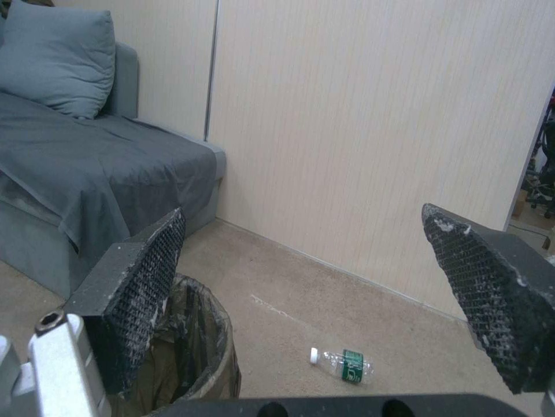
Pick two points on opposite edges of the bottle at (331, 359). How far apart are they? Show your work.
Physical size ≈ 19.4 cm
Opposite edges: (310, 352), (372, 373)
Apparent size = √((372 - 310)² + (373 - 352)²) = 65 px
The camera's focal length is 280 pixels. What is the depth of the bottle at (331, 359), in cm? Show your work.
Distance = focal length × physical size / apparent size = 280 × 19.4 / 65 = 83.6 cm
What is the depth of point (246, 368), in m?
0.766
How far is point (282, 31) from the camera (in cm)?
122.4
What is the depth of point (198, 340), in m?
0.517
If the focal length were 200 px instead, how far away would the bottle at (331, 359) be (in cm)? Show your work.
Distance = focal length × physical size / apparent size = 200 × 19.4 / 65 = 59.7 cm
